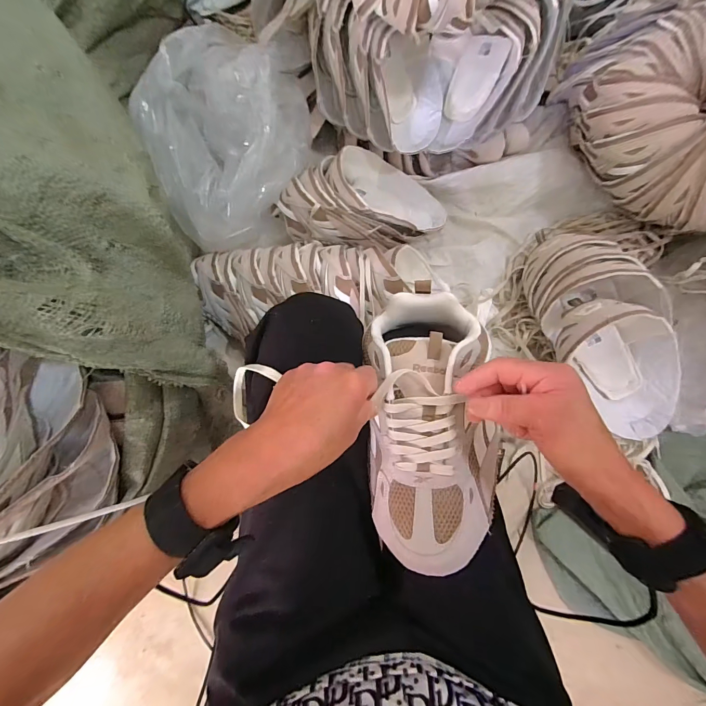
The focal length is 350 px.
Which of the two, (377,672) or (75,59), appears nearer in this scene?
(377,672)

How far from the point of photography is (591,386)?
1.988 ft

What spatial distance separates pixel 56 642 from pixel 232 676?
178 millimetres

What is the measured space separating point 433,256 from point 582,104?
0.35 m

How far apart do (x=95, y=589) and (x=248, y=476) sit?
0.09m

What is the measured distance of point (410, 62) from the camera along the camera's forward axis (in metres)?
0.64

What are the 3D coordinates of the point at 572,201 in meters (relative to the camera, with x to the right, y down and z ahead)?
(0.452, -0.311, 0.720)

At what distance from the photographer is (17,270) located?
34.9 cm

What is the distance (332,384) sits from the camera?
0.23 metres

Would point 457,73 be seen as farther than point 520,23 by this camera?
Yes

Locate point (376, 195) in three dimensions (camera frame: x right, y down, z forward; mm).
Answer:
(46, -315, 701)

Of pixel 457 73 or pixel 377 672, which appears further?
pixel 457 73

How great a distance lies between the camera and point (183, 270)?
0.49 metres

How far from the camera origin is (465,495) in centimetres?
29.7

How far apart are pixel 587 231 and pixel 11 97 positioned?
2.875 feet

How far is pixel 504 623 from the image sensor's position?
0.32 metres

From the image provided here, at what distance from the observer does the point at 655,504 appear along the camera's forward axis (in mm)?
210

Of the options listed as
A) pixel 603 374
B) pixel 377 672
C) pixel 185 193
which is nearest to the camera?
pixel 377 672

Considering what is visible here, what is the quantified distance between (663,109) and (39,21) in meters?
0.81

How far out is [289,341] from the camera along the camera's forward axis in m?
0.33

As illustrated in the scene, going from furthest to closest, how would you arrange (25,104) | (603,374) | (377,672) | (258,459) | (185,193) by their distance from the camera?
(603,374) > (185,193) > (25,104) > (377,672) > (258,459)

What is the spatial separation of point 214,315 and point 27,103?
0.34 metres

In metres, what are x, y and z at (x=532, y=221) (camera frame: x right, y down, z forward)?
(0.372, -0.272, 0.725)
